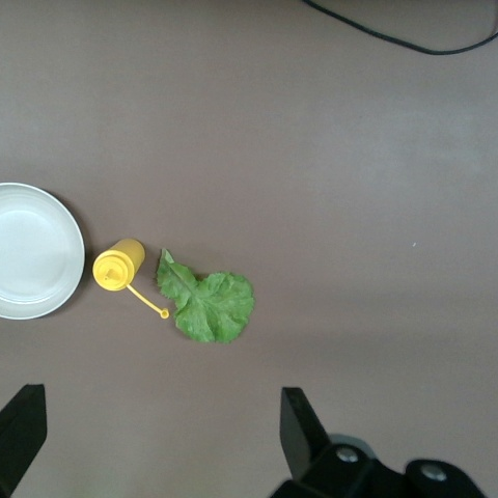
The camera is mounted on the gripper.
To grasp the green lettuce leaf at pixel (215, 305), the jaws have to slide right.
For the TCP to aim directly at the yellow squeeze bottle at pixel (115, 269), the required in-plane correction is 2.9 in to the left and 0.2 in up.
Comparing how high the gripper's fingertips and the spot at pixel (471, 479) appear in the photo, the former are higher.
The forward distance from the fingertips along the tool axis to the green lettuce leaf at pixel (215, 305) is 16.7 in.
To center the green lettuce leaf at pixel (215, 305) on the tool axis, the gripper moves 1.9 in to the right and 2.8 in down.
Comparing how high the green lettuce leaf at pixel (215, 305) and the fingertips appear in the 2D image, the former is higher.
